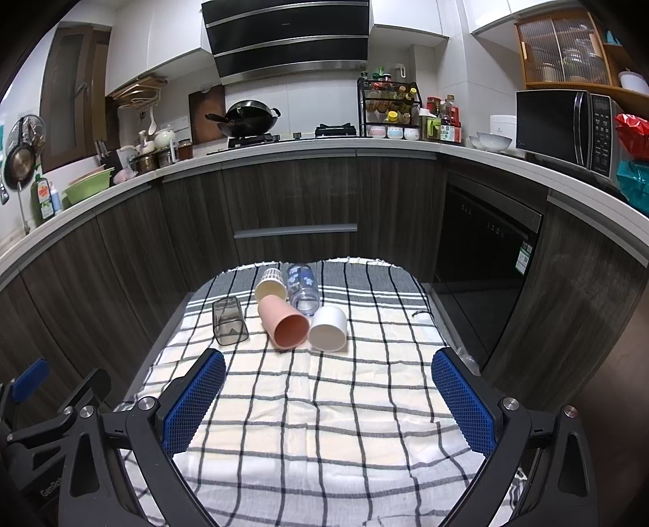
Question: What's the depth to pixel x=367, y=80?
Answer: 104.9 centimetres

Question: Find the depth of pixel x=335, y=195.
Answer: 102.6 centimetres

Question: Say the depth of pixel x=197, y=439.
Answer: 27.4 centimetres

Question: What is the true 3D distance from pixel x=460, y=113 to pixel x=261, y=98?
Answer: 114.0 centimetres

